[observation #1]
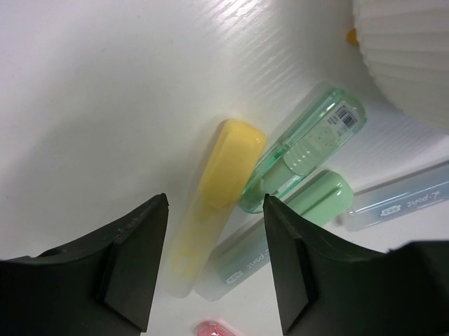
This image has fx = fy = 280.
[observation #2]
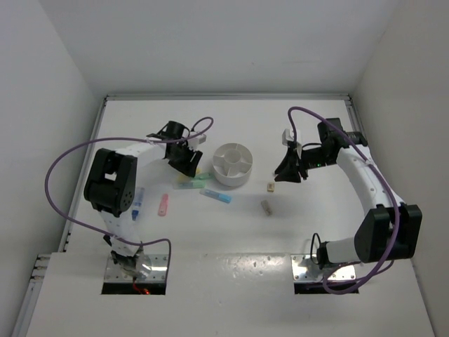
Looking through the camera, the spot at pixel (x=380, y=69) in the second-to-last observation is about 114 millimetres away.
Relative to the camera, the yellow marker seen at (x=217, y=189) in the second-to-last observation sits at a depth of 148 millimetres.
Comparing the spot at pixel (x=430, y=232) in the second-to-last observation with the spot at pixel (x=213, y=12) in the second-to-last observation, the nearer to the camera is the spot at pixel (x=213, y=12) in the second-to-last observation.
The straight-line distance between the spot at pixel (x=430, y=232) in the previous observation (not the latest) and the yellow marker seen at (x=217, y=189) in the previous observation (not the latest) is 165 millimetres.
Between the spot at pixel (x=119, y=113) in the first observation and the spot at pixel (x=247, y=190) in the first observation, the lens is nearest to the spot at pixel (x=119, y=113) in the first observation.
